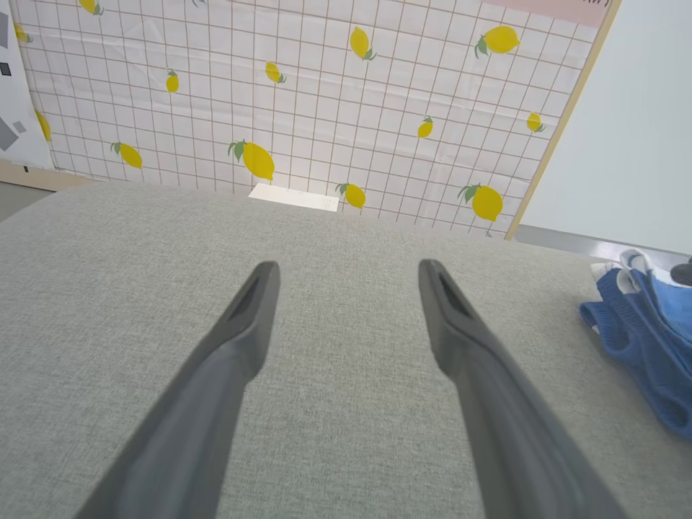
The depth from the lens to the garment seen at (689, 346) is 214 mm.
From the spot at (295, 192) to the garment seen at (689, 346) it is 804 mm.
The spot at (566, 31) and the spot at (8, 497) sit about 962 mm from each other.
